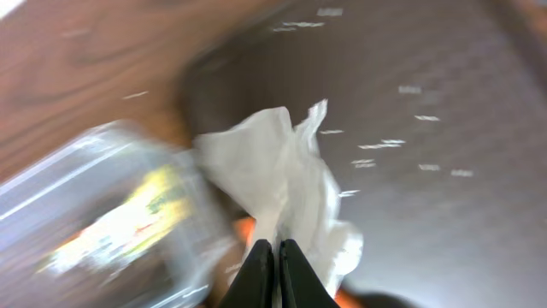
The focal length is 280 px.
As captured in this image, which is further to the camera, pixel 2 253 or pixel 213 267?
pixel 2 253

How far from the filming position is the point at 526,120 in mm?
226

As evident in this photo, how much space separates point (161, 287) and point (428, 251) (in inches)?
10.00

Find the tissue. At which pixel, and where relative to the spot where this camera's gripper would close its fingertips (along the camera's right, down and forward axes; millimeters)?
(282, 172), offset (7, -17, 165)

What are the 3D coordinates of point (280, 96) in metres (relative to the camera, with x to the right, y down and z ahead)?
(0.005, -0.055, 0.261)

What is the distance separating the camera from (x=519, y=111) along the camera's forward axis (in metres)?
0.23

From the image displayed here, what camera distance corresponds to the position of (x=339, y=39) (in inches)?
9.99

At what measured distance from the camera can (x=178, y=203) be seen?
27.4 centimetres

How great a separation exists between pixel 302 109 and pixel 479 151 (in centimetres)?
15.4

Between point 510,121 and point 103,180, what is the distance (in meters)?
0.36

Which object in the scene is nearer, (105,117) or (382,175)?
(382,175)

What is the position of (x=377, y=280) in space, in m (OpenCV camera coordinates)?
(0.089, 0.110, 0.242)

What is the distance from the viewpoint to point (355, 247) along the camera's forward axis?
0.25 metres

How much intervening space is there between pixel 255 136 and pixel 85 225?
8.09 inches

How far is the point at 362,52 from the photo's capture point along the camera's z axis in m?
0.25

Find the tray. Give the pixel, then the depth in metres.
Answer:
(427, 215), 0.236 metres

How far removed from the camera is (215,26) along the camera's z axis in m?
0.28

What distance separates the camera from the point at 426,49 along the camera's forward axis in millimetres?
241
